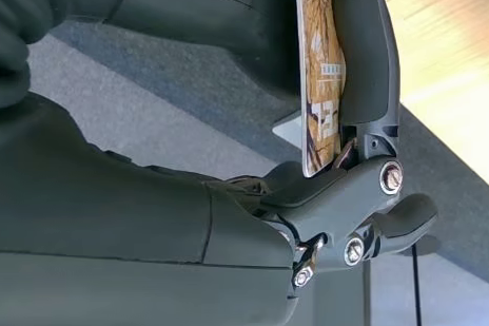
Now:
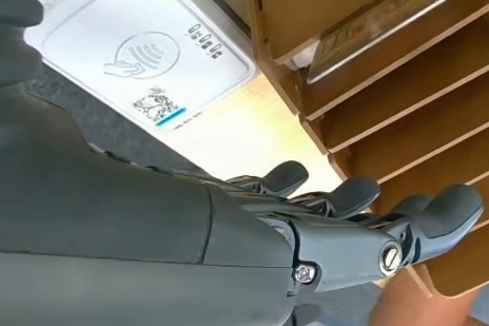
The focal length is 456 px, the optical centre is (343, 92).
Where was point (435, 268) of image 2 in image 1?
out of view
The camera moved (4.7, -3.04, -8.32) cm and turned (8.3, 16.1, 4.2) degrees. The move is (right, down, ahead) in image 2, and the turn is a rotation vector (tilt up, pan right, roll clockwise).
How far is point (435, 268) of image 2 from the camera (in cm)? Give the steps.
In image 1: out of view, so can't triangulate
Depth by eye: about 27.0 cm
